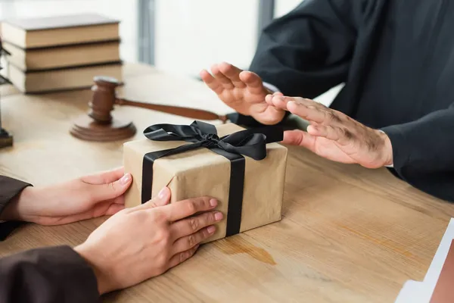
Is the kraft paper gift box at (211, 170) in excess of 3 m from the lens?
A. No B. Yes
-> A.
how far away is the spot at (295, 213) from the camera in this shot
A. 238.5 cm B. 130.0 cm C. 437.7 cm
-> B.
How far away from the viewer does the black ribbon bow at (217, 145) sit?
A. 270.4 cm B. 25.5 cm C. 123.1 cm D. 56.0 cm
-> C.
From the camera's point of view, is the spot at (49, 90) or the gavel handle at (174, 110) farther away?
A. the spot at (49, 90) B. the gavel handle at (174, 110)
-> A.
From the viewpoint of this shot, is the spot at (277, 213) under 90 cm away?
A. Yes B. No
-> B.
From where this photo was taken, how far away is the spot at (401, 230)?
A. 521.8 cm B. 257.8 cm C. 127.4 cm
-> C.
